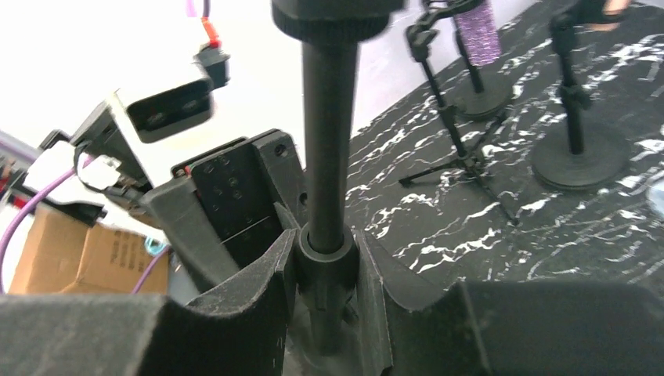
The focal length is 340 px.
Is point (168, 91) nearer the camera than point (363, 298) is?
no
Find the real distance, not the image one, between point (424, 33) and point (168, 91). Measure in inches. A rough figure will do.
12 in
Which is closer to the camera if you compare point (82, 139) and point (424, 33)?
point (82, 139)
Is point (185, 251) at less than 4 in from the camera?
no
